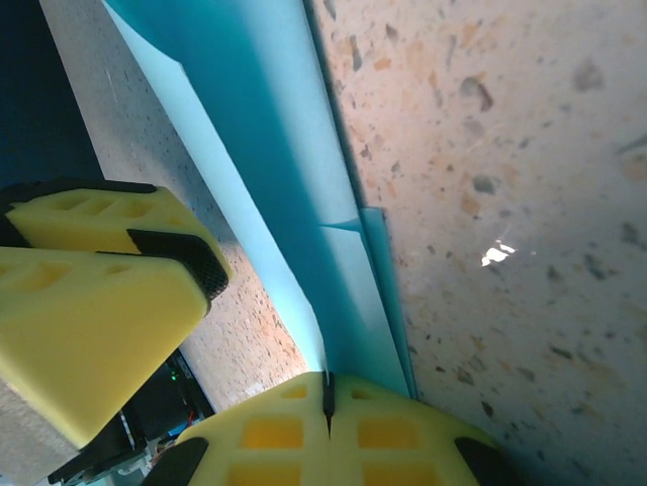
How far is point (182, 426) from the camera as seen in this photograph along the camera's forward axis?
452mm

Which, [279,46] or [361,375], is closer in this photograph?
[279,46]

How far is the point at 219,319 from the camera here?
0.690 feet

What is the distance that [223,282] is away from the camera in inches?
4.01

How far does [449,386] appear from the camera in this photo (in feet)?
0.22

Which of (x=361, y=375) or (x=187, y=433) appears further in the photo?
(x=361, y=375)

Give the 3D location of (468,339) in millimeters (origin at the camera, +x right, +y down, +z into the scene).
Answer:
(22, 14, 59)

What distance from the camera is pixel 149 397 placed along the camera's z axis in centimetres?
44.0

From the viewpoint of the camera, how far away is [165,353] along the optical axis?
0.285ft

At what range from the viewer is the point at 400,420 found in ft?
0.23

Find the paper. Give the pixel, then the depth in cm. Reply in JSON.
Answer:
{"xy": [274, 152], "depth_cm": 7.7}

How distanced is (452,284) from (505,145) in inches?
0.87

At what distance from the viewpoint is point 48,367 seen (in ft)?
0.24

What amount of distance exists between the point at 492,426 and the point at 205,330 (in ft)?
0.75

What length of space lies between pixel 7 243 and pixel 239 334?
10.0 centimetres

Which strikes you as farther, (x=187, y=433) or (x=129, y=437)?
(x=129, y=437)

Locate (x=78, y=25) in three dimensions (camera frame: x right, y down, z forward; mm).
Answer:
(-174, -156, 276)

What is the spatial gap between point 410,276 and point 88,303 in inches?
2.42
